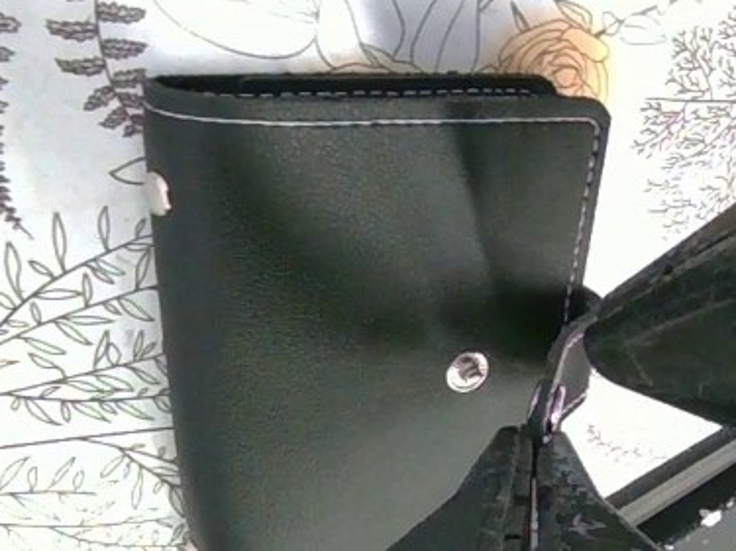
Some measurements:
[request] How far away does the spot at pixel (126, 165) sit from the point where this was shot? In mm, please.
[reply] about 145 mm
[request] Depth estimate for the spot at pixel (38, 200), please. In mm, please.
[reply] about 143 mm
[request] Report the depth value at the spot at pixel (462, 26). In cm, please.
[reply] about 15.3 cm
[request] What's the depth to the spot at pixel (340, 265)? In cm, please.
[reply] about 14.3 cm
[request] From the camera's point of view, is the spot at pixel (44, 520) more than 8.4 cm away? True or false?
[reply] true
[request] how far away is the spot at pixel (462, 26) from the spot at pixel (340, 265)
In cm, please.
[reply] about 4.9 cm
